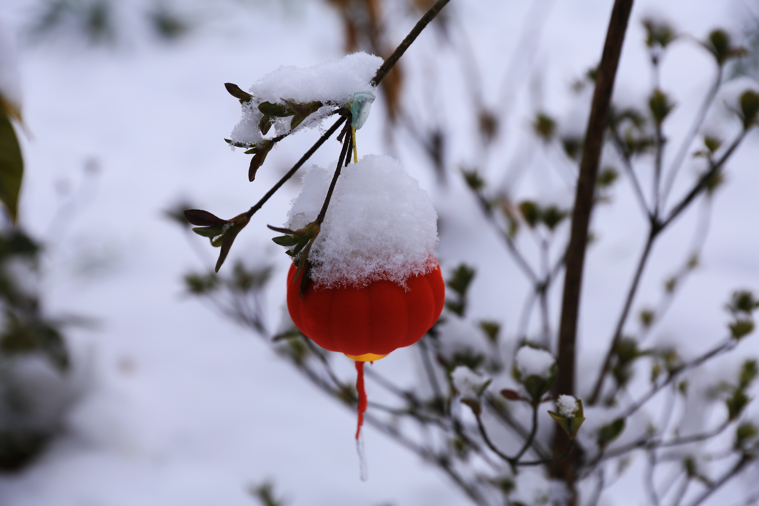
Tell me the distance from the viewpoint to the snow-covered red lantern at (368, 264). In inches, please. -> Roughly 7.8 inches.
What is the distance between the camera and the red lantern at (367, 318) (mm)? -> Roughly 197 millimeters.
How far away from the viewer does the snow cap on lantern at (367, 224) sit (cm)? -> Roughly 20.2 centimeters.
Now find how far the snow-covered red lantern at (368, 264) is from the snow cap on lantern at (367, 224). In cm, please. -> Roughly 1.3 centimeters.
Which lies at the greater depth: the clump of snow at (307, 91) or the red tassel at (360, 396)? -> The red tassel.
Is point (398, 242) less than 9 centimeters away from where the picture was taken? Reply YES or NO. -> NO.
